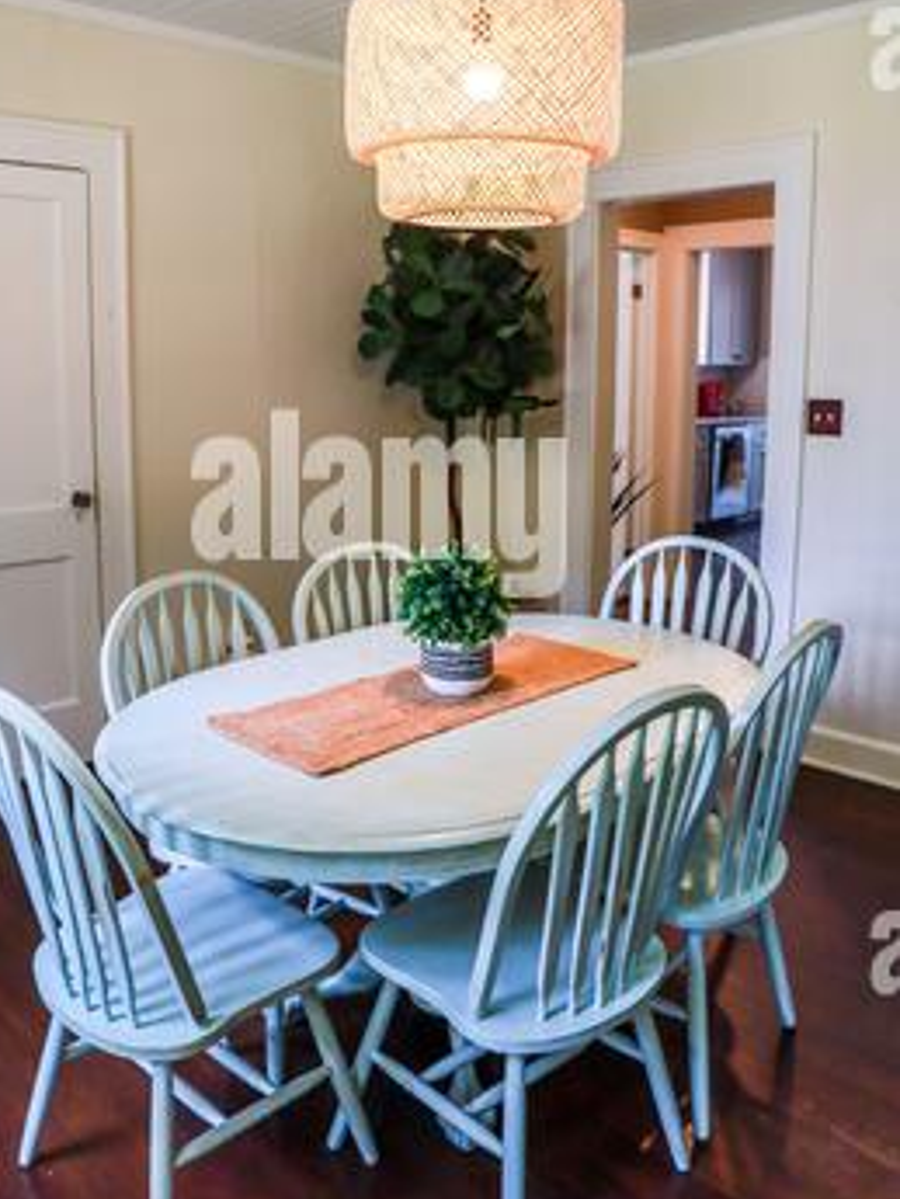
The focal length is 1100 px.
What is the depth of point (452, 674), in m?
2.235
